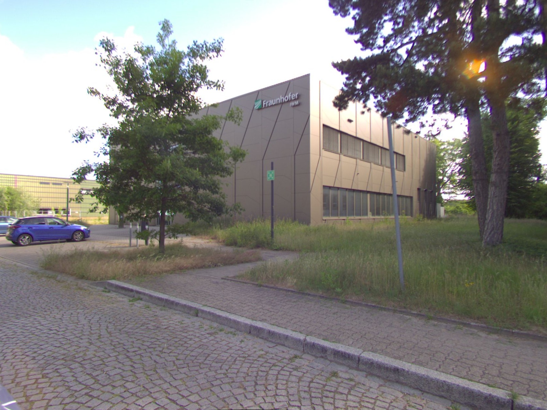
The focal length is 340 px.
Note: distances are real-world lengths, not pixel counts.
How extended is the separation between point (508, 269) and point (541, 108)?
11.0 feet

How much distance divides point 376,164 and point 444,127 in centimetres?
2143

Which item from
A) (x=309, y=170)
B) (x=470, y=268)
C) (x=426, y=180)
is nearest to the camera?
(x=470, y=268)

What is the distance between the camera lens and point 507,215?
1130 centimetres

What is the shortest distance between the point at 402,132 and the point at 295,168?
1170 cm

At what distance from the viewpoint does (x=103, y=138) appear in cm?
907

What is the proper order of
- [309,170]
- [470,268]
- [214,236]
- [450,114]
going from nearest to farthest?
[470,268], [450,114], [214,236], [309,170]

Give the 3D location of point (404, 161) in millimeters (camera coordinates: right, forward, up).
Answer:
(13407, 35908, 4364)

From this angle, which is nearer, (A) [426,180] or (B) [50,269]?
(B) [50,269]

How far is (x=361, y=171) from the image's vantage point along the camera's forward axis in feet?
90.8

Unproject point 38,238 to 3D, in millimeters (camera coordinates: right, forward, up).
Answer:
(-12351, 17196, -1747)

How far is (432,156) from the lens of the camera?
44.0 meters

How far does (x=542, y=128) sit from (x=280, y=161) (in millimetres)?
43353

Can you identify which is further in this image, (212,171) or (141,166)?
(212,171)

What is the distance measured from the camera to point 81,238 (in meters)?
18.9

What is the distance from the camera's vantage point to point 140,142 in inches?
346

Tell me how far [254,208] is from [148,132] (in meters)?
15.9

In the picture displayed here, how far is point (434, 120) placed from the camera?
9.06 m

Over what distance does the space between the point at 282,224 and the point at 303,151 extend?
548 cm

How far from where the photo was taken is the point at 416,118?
897 cm

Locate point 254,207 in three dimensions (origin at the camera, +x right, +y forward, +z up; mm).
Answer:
(-1372, 24390, -174)

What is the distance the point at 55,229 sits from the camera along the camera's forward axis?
1779 centimetres

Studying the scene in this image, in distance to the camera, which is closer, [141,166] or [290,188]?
[141,166]
